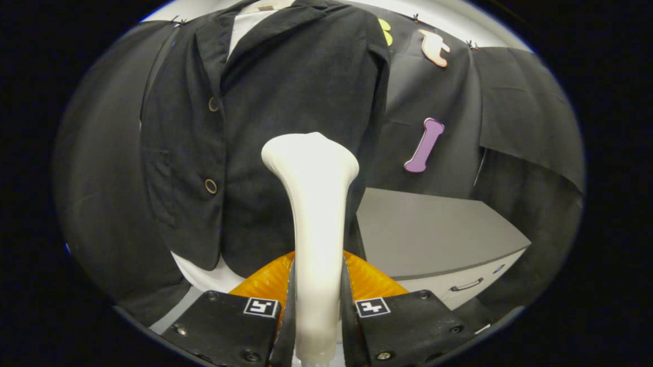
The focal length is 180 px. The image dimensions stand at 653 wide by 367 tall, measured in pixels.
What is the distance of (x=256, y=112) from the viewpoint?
192 mm

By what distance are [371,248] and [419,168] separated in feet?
2.273

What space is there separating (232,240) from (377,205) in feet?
0.969

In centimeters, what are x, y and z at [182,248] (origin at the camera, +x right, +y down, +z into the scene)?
(-26.4, 14.0, 23.0)

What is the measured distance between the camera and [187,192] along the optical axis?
210mm

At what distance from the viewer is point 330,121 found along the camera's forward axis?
207 mm

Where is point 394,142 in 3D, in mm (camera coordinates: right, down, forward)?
(288, -198, 706)

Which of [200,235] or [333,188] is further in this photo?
[200,235]

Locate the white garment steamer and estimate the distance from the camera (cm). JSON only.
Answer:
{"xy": [316, 201], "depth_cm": 12.9}

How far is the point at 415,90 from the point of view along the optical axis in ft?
1.993

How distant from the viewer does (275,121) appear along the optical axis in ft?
0.650

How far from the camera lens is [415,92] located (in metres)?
0.611

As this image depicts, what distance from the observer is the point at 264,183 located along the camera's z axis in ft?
0.714

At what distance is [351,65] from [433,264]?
0.340 metres

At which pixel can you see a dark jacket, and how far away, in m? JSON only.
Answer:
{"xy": [288, 89], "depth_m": 0.188}

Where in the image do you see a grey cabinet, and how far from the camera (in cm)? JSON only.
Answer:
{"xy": [434, 234], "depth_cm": 28.2}

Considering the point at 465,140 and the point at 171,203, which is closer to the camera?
the point at 171,203

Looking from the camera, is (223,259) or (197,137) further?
(223,259)

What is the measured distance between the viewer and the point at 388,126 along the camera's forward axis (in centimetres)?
67.2

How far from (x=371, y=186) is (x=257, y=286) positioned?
29.27 inches
